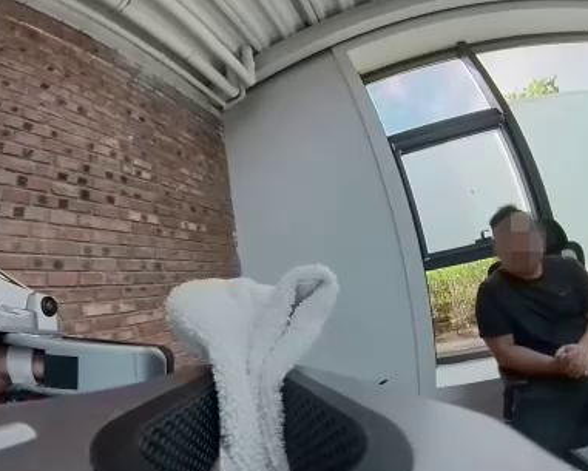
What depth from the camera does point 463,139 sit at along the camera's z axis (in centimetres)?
142.7

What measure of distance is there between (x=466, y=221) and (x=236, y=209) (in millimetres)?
1592

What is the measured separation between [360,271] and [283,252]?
50.3cm

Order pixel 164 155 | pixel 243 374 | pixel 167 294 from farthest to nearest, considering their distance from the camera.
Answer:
pixel 164 155, pixel 167 294, pixel 243 374

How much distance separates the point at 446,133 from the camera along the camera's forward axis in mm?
1442

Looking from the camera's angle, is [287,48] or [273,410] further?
[287,48]

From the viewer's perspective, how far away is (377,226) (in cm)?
132.5

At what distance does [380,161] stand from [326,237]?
0.556 m

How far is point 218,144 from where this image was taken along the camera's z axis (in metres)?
1.739

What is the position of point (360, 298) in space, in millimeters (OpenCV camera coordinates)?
(387, 359, 1309)

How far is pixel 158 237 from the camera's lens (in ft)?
3.397

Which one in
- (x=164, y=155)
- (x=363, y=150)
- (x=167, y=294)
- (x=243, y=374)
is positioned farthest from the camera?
(x=363, y=150)

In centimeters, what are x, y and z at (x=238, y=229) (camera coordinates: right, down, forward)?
(-40.9, -4.8, 168.8)

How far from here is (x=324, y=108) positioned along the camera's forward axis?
1.533m

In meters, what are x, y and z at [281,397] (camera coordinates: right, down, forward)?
(-0.003, 0.064, 0.080)

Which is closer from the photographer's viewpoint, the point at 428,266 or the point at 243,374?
the point at 243,374

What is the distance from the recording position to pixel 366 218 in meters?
1.354

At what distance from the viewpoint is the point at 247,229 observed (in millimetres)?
1653

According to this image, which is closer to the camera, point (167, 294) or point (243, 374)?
point (243, 374)

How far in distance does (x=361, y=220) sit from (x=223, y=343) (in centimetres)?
135.2

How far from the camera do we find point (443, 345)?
137.9 centimetres

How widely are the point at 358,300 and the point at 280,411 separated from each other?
1.322 meters

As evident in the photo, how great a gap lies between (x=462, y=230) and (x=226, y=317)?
67.64 inches
